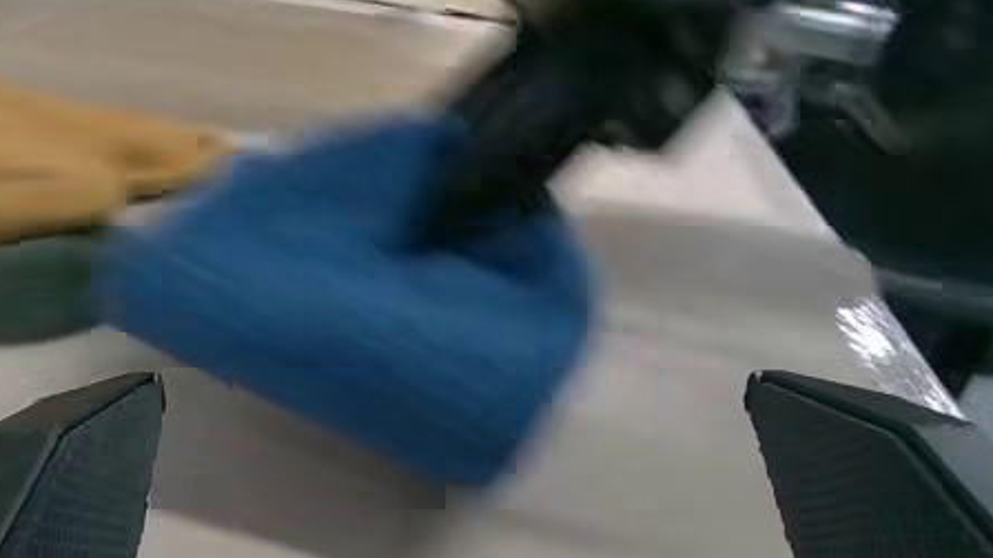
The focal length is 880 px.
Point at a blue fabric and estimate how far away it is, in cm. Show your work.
Position in the image: (282, 282)
Edge pixels: (206, 190), (573, 362)
Apparent size = √((573 - 206)² + (362 - 190)²) = 405 px
True size ≈ 8.0 cm
Distance from the camera = focal length × true size / apparent size = 880 × 8.0 / 405 = 17.4 cm
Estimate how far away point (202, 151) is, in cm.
30.6
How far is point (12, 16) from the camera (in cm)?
47.1
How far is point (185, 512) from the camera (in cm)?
15.9
